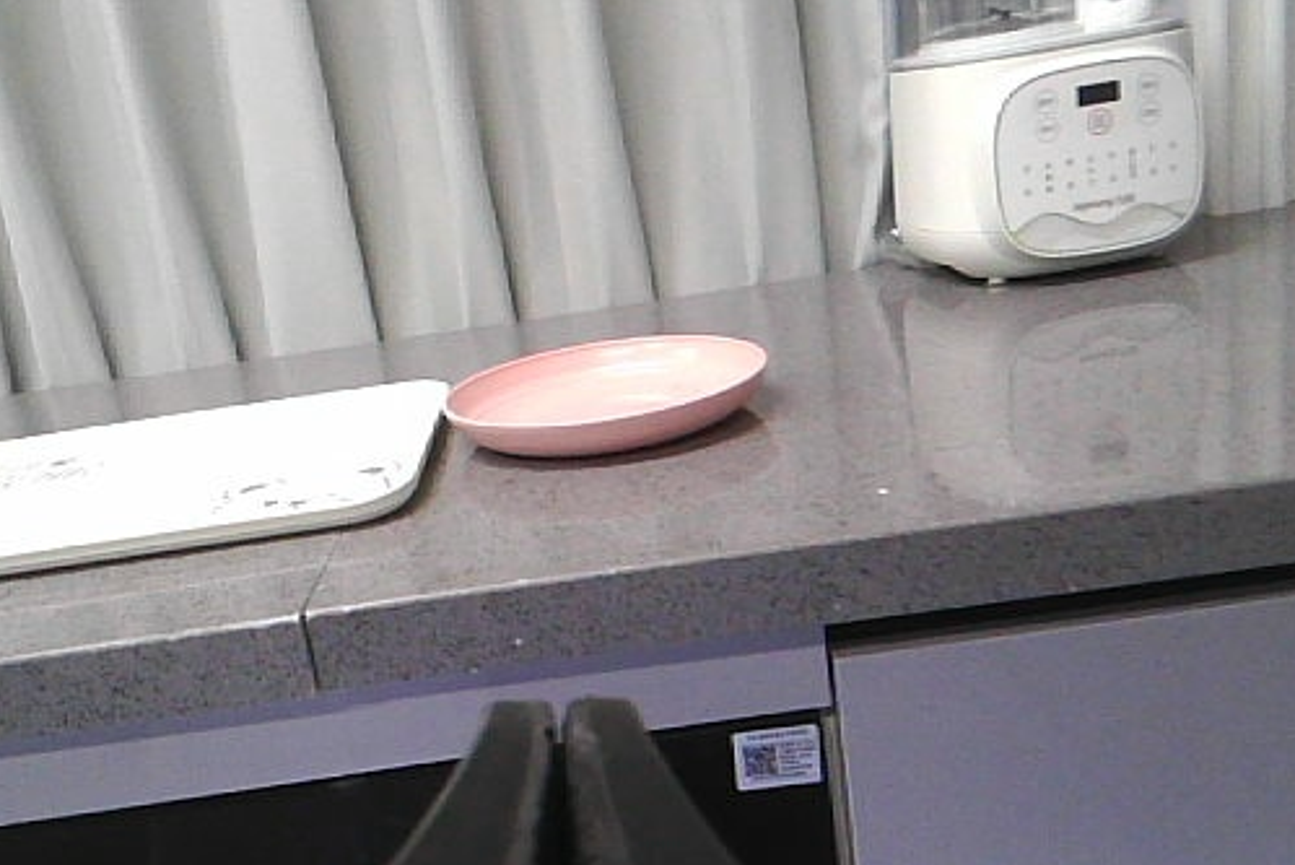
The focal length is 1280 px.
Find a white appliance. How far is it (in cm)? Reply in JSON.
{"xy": [1041, 84], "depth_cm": 91.3}
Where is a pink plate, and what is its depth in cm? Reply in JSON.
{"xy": [683, 372], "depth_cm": 83.2}
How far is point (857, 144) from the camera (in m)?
1.146
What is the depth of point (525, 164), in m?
1.163
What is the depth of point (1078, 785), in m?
0.602
